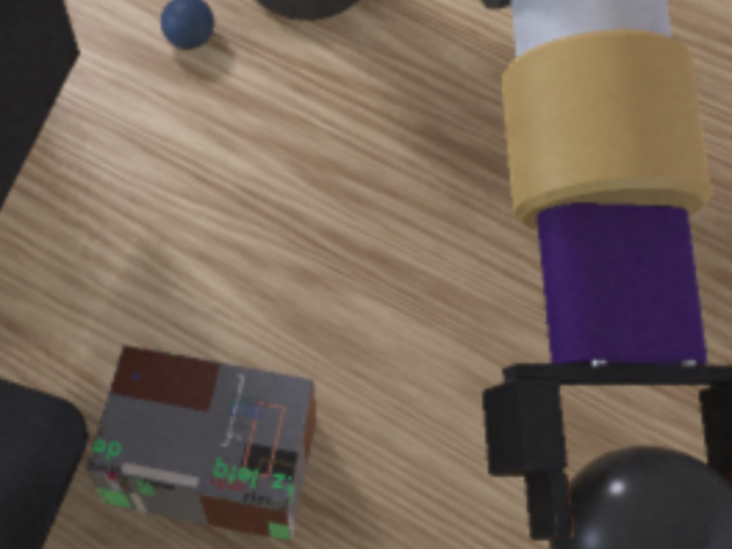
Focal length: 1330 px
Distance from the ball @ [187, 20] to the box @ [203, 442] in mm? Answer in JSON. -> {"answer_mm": 326}
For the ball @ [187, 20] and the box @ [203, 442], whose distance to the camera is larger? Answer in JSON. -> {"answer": "ball"}
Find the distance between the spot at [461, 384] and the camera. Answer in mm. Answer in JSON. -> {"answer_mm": 850}
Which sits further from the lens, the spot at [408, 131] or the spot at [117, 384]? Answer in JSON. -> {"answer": "spot at [408, 131]"}
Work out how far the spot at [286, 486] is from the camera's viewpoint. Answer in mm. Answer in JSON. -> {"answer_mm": 749}
